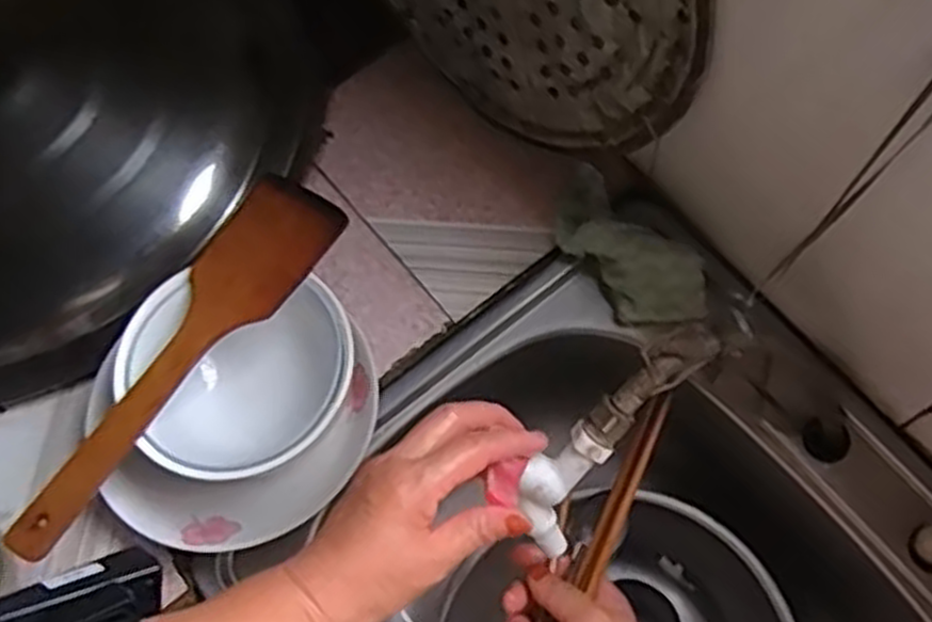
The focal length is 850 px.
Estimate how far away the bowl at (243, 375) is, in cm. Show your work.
Endpoints: (111, 378), (352, 378)
True size ≈ 15.6 cm
Size in pixels = 352 − 111 = 241 px
Distance = focal length × true size / size in pixels = 850 × 15.6 / 241 = 55.0 cm
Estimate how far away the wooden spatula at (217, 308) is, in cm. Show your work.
Endpoints: (314, 193), (14, 555)
True size ≈ 28.4 cm
Size in pixels = √((314 − 14)² + (555 − 193)²) = 470 px
Distance = focal length × true size / size in pixels = 850 × 28.4 / 470 = 51.4 cm
